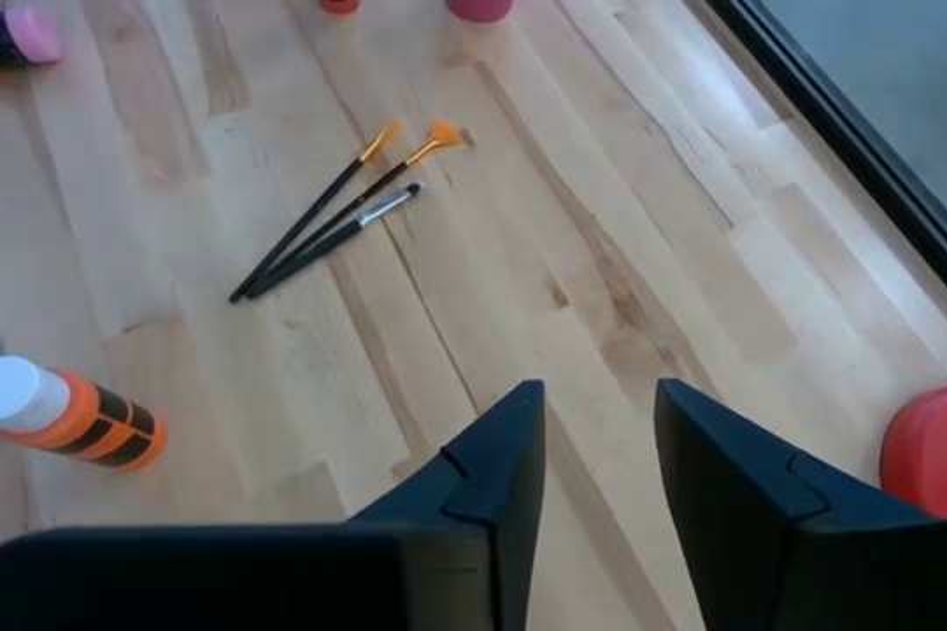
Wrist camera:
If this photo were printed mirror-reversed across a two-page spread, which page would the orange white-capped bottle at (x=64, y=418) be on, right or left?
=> Right.
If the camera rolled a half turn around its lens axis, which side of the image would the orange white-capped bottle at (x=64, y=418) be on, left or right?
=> Right.
